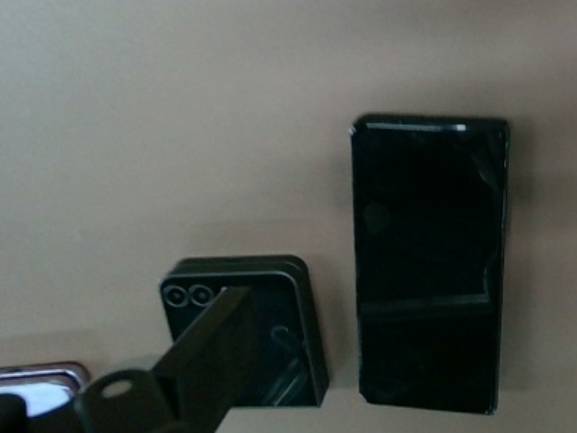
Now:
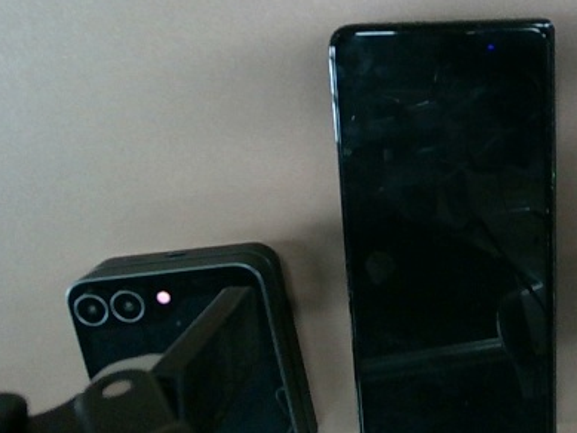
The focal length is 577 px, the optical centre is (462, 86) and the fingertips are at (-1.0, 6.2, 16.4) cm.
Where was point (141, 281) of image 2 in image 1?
[210, 279]
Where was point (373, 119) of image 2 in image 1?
[378, 184]
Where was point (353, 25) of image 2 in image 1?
[366, 118]
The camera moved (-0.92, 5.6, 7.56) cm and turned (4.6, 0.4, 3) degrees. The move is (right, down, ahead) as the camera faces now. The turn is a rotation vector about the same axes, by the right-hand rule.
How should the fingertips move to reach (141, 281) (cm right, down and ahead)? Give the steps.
In image 1: (210, 279)
Lens distortion: small
Corrected for the turn = (210, 279) rotated by (-4.6, -0.4, -3) degrees = (209, 346)
Parallax in x = 209 - 141 = 68 px
Pixels from centre = 209 - 462 = -253 px
Depth = (focal length * move right - pixels from centre * move ahead) / parallax = (577 * (-0.92) - (-253) * 7.56) / 68 = (-530.84 - (-1912.68)) / 68 = 1381.84 / 68 = 20.3 cm
Right of the camera = (x - centre x) * depth / focal length = (141 - 462) * 20.3 / 577 = -11.3 cm
Down from the camera = (y - centre y) * depth / focal length = (281 - 86) * 20.3 / 577 = 6.9 cm
Offset = (right, down, depth) - fingertips = (-11.3, 6.9, 20.3) - (-1.0, 6.2, 16.4) = (-10.3, 0.7, 3.9) cm
Between the fingers? no
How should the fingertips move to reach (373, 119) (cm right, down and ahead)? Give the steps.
In image 1: (378, 184)
Lens distortion: small
Corrected for the turn = (378, 184) rotated by (-4.6, -0.4, -3) degrees = (379, 237)
Parallax in y = 237 - 119 = 118 px
Pixels from centre = 237 - 86 = 151 px
Depth = (focal length * move down - pixels from centre * move ahead) / parallax = (577 * 5.6 - 151 * 7.56) / 118 = (3231.2 - 1141.56) / 118 = 2089.64 / 118 = 17.7 cm
Right of the camera = (x - centre x) * depth / focal length = (373 - 462) * 17.7 / 577 = -2.7 cm
Down from the camera = (y - centre y) * depth / focal length = (119 - 86) * 17.7 / 577 = 1.0 cm
Offset = (right, down, depth) - fingertips = (-2.7, 1.0, 17.7) - (-1.0, 6.2, 16.4) = (-1.7, -5.2, 1.3) cm
Between the fingers? no
